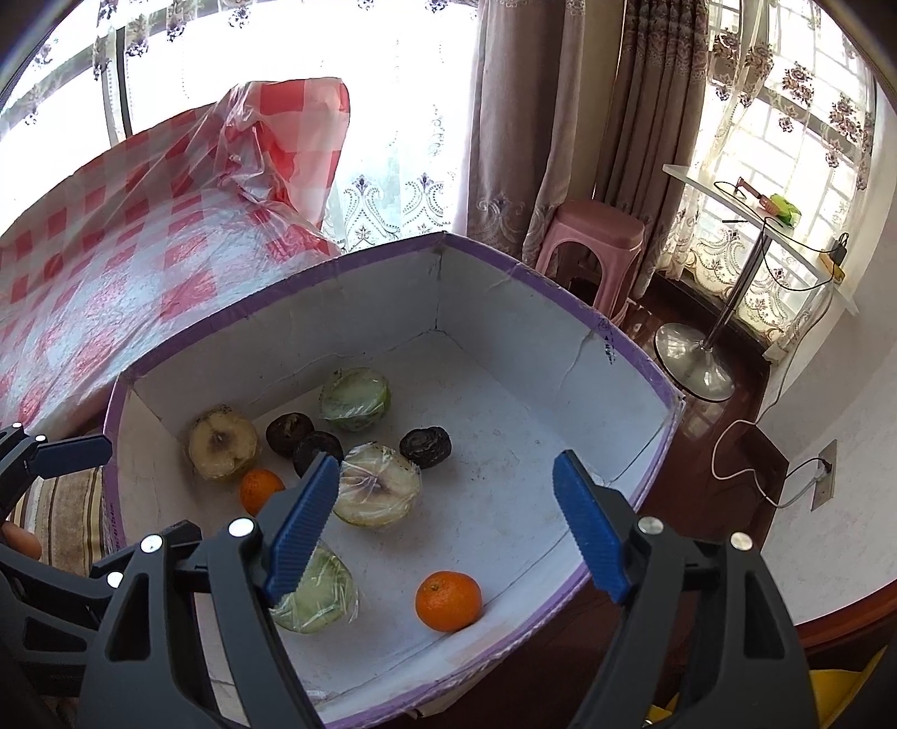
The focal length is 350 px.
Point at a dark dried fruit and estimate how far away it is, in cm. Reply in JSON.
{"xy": [425, 446], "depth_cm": 24.9}
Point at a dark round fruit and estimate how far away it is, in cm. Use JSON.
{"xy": [285, 434], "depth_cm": 24.8}
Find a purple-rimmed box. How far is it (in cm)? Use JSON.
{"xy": [487, 353], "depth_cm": 32.5}
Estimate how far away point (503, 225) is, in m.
1.041
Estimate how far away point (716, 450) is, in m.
0.921
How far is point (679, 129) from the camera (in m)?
0.794
